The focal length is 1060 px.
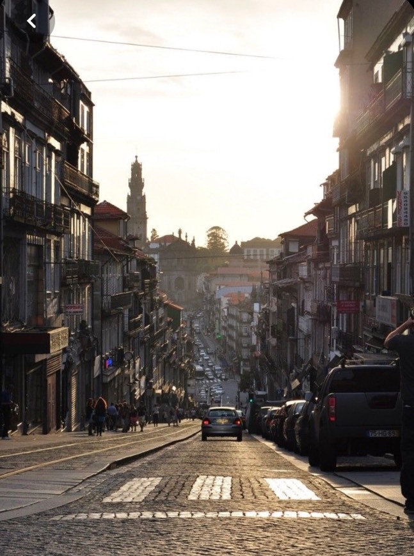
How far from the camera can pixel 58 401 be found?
4188 cm

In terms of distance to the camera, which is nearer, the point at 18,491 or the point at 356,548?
the point at 356,548

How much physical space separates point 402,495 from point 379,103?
31.4 m

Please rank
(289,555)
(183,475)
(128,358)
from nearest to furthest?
(289,555), (183,475), (128,358)

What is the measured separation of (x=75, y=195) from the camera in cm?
4847

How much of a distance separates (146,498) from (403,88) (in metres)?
25.6

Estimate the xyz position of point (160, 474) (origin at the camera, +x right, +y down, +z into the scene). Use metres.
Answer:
(-0.62, 2.65, 14.27)

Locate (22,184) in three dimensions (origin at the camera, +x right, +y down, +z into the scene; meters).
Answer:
(-6.07, -3.09, 34.88)

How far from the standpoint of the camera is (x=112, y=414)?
46781 millimetres

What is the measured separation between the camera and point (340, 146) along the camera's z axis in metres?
55.4

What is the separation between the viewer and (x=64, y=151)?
46156 mm

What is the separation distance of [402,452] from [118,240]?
5705 cm

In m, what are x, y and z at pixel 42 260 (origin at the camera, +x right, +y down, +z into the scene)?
(-5.96, -0.64, 38.41)

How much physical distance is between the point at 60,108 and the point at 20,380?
38.6 ft

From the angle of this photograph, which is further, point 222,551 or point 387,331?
point 387,331

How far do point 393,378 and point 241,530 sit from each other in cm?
780

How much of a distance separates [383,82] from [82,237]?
62.3 feet

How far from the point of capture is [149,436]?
123 feet

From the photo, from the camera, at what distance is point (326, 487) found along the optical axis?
1214 cm

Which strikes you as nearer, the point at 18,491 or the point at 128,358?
the point at 18,491

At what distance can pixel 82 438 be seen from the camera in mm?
32875

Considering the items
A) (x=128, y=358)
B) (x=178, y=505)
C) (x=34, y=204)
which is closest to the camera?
(x=178, y=505)

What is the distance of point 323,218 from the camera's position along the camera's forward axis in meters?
70.5
